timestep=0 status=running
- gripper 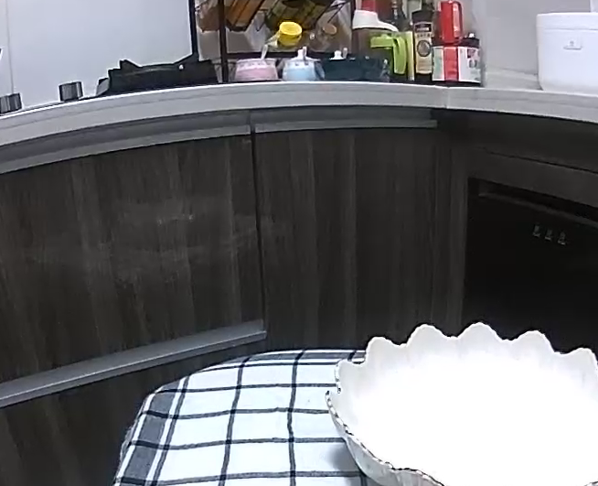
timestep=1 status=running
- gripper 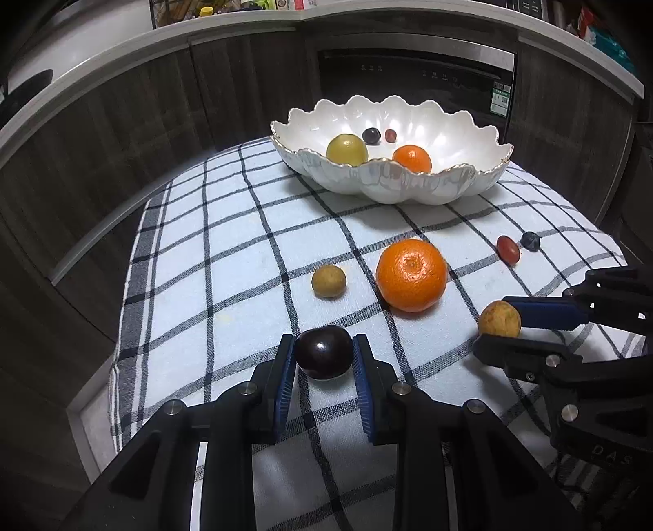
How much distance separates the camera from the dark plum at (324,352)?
0.109 m
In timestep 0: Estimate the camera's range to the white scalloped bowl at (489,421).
0.516 m
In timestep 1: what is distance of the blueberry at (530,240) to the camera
0.177 m
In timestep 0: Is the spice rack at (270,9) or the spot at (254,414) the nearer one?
the spot at (254,414)
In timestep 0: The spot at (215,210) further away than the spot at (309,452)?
yes
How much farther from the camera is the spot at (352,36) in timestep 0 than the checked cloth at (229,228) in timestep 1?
1.041 m
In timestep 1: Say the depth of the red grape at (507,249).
0.171 m
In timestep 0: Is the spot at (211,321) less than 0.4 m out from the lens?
no
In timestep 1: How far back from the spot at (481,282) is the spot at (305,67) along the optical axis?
0.451 m
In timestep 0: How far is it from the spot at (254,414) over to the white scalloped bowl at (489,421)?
0.240 m
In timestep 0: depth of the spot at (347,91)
0.901 m
